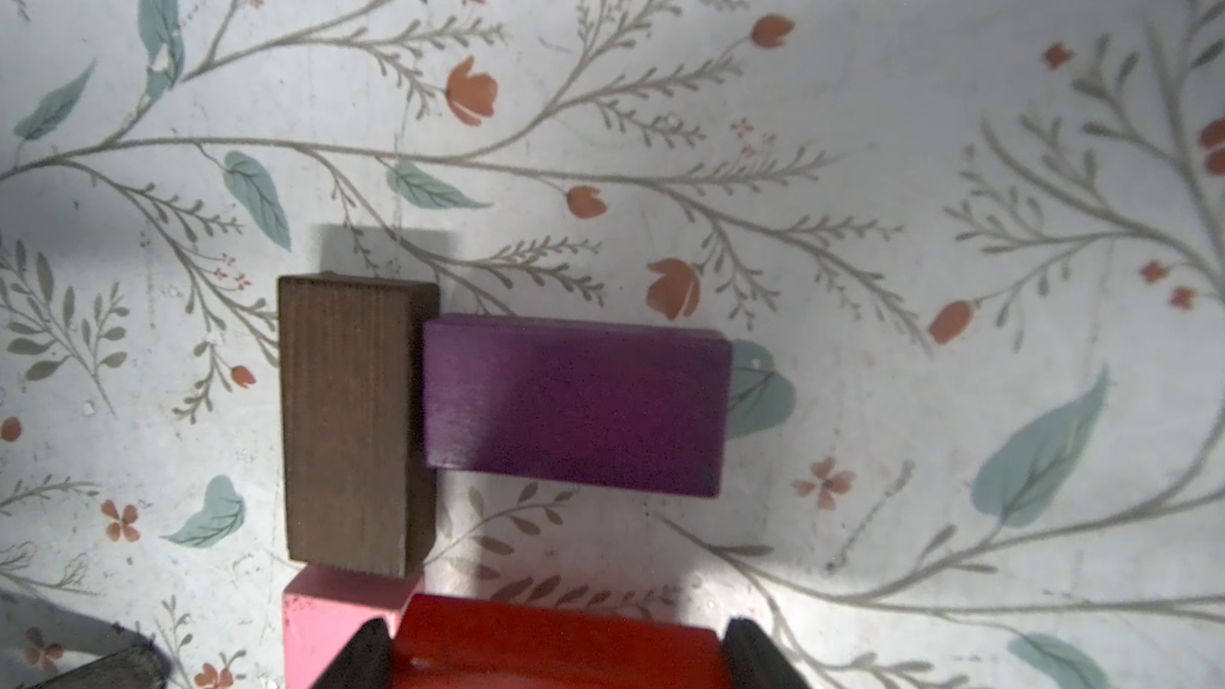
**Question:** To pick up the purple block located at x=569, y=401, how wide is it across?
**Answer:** That'd be about 29 millimetres.

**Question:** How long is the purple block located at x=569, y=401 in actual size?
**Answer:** My estimate is 58 millimetres.

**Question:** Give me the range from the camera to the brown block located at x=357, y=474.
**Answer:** It's 108 millimetres away.

